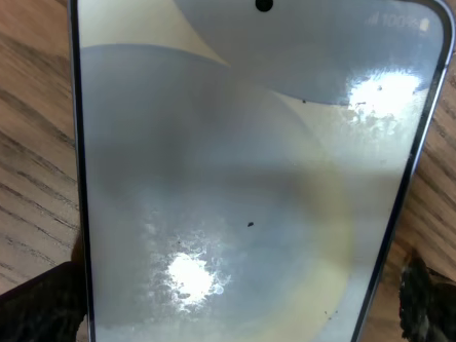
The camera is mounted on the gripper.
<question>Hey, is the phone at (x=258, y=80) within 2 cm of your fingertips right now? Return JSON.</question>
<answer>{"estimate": false}</answer>
